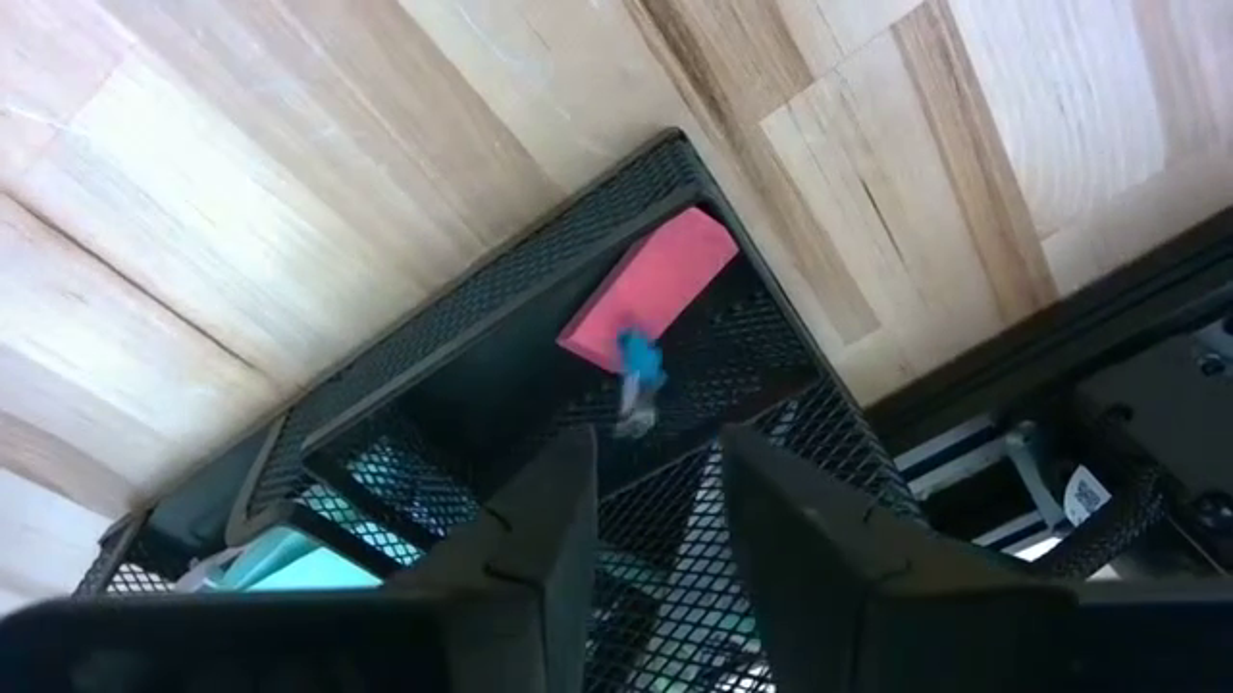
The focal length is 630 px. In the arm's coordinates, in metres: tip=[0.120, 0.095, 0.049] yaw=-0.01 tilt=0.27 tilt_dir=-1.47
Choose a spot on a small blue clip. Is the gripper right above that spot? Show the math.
Small blue clip: at (636, 360)
Where the gripper would land: (651, 299)
Offset right in the picture: about -0.003 m
Offset up in the picture: about -0.015 m
Picture right, in the arm's axes = (cos(yaw), sin(yaw)) = (cos(-0.01), sin(-0.01)) = (1.000, -0.010)
Picture up, in the arm's axes = (-sin(yaw), cos(yaw)) = (0.010, 1.000)
Move = offset right * picture right + offset up * picture up = -0.003 * (1.000, -0.010) + (-0.015) * (0.010, 1.000) = (-0.003, -0.015) m
Goal = tip + move = (0.120, 0.095) + (-0.003, -0.015) = (0.117, 0.080) m
Distance to move = sqrt((-0.003)^2 + (-0.015)^2) = 0.015 m
Lined up (within 0.02 m)? 0.015 < 0.02, so yes
